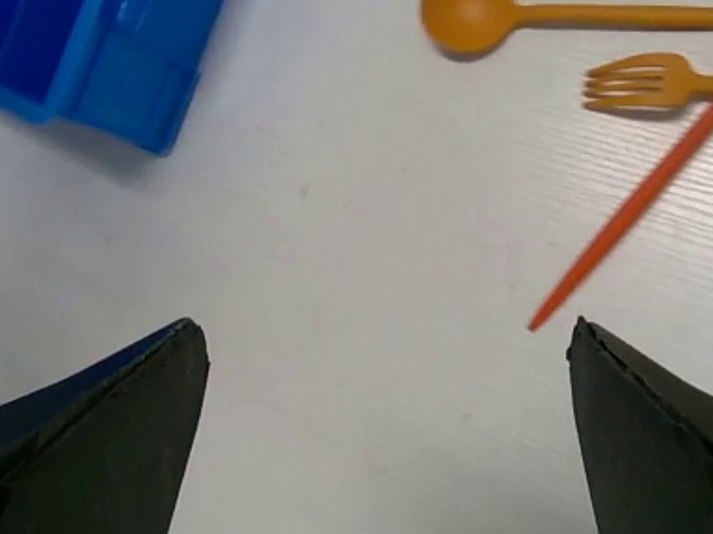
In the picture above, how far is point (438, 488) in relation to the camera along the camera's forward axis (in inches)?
13.16

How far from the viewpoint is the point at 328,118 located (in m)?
0.386

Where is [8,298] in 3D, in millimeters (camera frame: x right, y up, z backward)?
(-229, -21, -500)

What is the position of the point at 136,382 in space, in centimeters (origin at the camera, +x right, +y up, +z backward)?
(-3.4, -1.8, -11.6)

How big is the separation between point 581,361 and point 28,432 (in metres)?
0.095

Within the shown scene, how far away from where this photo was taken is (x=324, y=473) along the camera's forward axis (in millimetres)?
365

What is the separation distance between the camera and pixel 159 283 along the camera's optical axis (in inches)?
17.08

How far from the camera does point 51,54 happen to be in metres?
0.450

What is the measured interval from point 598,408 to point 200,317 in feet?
1.047

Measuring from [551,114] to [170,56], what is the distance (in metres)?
0.213

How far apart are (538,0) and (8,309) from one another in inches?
15.19

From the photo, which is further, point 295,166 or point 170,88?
point 170,88

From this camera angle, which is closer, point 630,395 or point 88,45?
point 630,395

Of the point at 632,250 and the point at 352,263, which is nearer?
the point at 632,250

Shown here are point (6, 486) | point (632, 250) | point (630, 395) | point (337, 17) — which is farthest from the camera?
point (337, 17)

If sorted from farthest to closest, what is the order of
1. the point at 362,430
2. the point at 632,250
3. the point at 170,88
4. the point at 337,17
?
1. the point at 170,88
2. the point at 337,17
3. the point at 362,430
4. the point at 632,250

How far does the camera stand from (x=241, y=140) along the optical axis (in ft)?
1.360

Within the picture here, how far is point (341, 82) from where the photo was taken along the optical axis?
1.261 ft

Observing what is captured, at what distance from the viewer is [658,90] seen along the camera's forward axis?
0.294 m

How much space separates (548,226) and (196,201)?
0.677 feet

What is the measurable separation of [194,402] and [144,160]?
0.331m

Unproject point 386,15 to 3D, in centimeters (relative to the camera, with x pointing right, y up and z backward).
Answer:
(1.6, 13.0, -37.5)

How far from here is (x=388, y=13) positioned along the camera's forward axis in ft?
1.228
